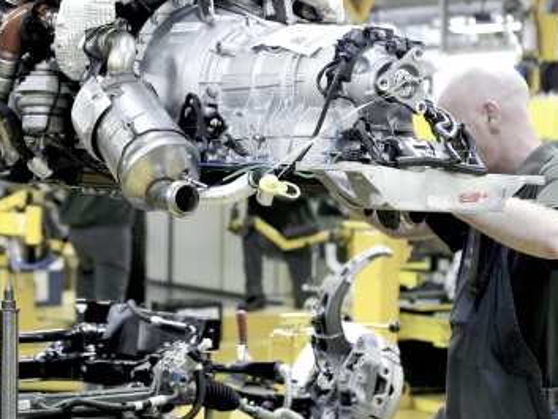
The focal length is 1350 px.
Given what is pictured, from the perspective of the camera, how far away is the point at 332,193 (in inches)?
113

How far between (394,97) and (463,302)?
100cm

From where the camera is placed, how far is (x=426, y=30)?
17592 mm

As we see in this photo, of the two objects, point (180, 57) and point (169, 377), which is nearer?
point (180, 57)

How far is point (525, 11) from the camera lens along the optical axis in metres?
10.5

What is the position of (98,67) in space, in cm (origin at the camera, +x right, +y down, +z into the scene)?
(-43, -34, 318)

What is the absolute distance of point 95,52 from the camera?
3.17 m

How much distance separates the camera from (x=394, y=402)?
3788 mm

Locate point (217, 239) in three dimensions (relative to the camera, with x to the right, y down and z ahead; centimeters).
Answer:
(-70, 34, 1535)

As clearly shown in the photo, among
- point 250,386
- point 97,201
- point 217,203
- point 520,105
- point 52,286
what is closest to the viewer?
point 217,203

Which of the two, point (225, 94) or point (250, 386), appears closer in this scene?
point (225, 94)

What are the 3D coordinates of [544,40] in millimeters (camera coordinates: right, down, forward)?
(2038, -1302, 10506)

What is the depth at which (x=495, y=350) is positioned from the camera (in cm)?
350

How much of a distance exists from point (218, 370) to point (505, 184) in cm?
154

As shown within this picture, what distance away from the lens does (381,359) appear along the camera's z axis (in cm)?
380

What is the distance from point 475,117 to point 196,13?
2.52 feet

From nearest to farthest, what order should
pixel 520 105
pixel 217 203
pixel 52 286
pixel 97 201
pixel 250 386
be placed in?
pixel 217 203, pixel 520 105, pixel 250 386, pixel 97 201, pixel 52 286

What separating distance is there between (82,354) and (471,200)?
1.78m

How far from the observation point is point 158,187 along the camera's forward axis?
2.89 meters

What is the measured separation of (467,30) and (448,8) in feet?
4.61

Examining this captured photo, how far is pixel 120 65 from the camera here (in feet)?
10.2

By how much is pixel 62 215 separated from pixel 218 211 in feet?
16.8

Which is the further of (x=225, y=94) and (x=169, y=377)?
(x=169, y=377)
